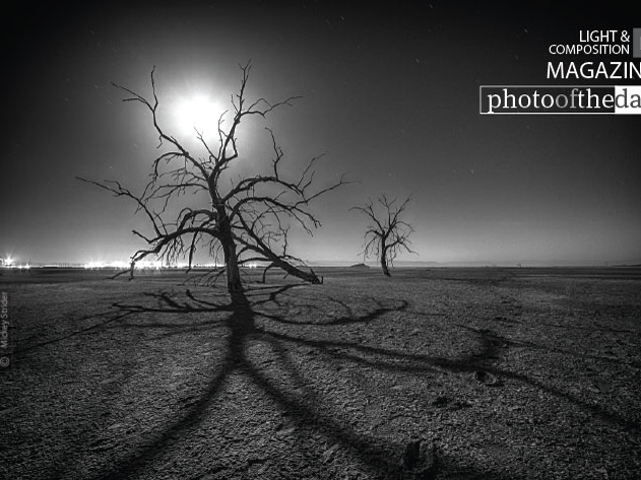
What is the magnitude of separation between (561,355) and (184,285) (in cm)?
1093

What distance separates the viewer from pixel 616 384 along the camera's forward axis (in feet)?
9.24

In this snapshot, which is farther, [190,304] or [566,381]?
[190,304]

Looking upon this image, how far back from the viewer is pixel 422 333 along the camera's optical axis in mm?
4600

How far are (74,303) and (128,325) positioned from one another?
2.99 meters

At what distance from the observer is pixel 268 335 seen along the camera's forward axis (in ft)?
15.1

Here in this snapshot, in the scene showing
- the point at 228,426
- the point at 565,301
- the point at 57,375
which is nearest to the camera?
the point at 228,426

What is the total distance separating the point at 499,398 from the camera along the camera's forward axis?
104 inches

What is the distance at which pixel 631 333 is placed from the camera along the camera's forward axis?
4327 millimetres

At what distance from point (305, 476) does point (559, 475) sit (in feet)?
4.84

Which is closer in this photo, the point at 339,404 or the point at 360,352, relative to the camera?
the point at 339,404

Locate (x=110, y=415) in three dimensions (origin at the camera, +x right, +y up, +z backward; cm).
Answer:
(-174, -146, -253)

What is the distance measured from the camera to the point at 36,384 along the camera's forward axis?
3117mm

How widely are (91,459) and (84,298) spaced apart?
7260 mm

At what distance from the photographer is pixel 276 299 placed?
25.3 ft

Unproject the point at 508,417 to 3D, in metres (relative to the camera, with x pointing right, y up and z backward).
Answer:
(1.47, -1.40, -2.33)

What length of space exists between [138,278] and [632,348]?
17009 millimetres

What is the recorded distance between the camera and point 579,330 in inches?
179

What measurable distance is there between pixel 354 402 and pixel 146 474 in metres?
1.54

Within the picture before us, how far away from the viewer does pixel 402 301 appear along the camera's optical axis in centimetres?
726

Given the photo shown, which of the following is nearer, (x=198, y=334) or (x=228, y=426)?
(x=228, y=426)

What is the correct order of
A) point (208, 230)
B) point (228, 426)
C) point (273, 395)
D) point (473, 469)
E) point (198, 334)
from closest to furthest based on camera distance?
point (473, 469) < point (228, 426) < point (273, 395) < point (198, 334) < point (208, 230)

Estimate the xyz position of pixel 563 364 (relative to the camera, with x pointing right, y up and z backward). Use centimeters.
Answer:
(269, -139, -329)
